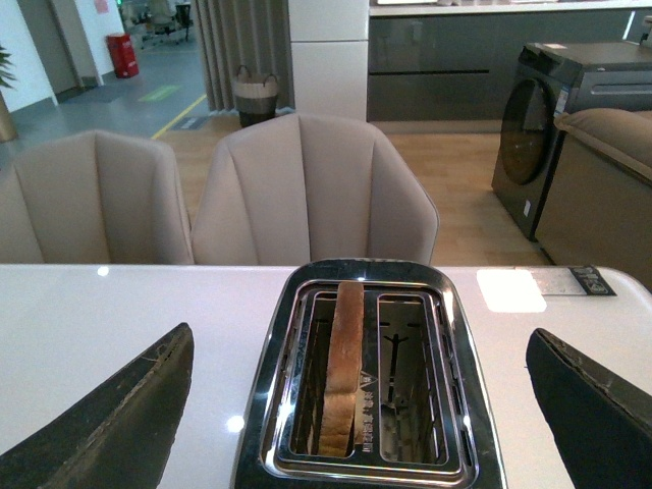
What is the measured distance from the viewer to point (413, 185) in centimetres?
83.0

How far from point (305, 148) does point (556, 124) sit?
56.74 inches

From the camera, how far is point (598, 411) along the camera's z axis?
3.01 inches

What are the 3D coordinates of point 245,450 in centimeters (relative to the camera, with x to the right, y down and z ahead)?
(-4.6, 11.4, 22.7)

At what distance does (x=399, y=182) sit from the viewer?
0.83 m

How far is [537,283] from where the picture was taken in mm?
652

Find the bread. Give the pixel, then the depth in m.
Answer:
[341,368], 0.239 m

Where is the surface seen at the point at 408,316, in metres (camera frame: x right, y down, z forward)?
(0.070, 0.058, 0.346)

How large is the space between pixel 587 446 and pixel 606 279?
708mm

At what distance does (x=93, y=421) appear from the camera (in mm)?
67

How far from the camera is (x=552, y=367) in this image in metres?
0.09

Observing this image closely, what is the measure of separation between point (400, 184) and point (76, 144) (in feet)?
2.19

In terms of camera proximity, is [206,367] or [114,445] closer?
[114,445]

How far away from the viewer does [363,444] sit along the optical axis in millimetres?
230

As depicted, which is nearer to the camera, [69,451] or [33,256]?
[69,451]

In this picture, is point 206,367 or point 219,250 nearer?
point 206,367

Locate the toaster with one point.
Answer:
(367,378)

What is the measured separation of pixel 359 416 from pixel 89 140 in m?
0.83

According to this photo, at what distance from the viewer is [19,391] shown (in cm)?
50.5
